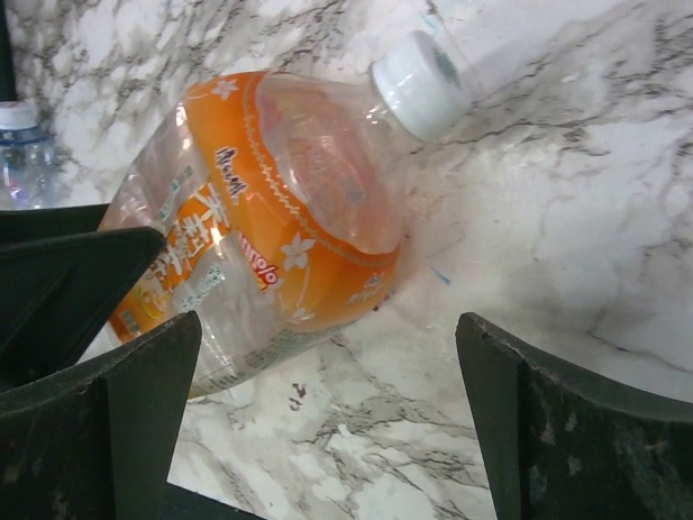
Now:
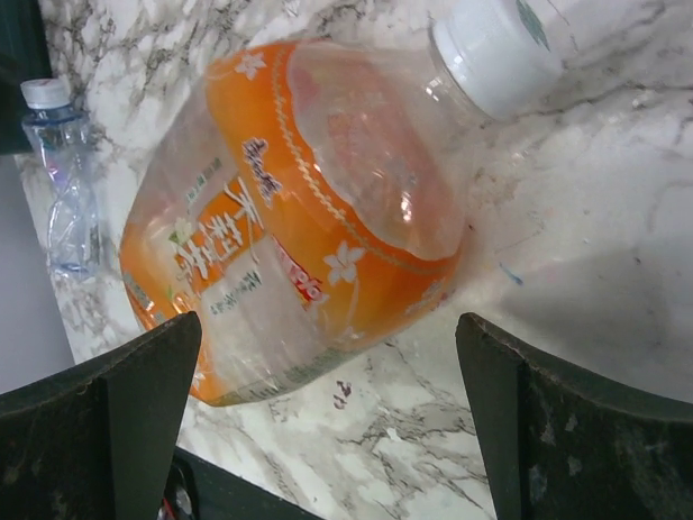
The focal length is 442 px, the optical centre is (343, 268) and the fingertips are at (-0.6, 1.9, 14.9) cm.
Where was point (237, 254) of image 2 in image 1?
[204, 250]
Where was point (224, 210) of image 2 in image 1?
[194, 212]
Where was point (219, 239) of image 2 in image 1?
[190, 238]
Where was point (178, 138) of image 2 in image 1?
[156, 149]
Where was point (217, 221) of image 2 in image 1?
[188, 222]
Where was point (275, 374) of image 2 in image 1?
[235, 360]
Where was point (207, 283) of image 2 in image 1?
[180, 279]
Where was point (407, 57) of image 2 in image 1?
[352, 90]
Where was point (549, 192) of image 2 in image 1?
[468, 206]
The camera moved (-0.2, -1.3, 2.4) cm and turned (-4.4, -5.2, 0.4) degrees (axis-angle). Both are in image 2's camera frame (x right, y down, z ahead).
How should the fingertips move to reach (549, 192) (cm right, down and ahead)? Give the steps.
In image 1: (468, 206)
Lens distortion: small
With the camera's turn undone = (468, 206) rotated by (4.4, 5.2, -0.4) degrees = (514, 167)
Parallax in x = 514 − 549 = -35 px
Pixels from centre = 514 − 343 = 171 px
Depth = (focal length × move right − pixels from centre × move ahead) ÷ parallax = (442 × (-0.2) − 171 × 2.4) ÷ (-35) = (-88.4 − 410.4) ÷ (-35) = -498.8 ÷ (-35) = 14.3 cm
Right of the camera = (x − centre x) × depth ÷ focal length = (549 − 343) × 14.3 ÷ 442 = 6.7 cm
Down from the camera = (y − centre y) × depth ÷ focal length = (192 − 268) × 14.3 ÷ 442 = -2.5 cm
From the fingertips = (right, down, depth) − fingertips = (6.7, -2.5, 14.3) − (-0.6, 1.9, 14.9) = (7.3, -4.4, -0.6) cm
Between the fingers? no
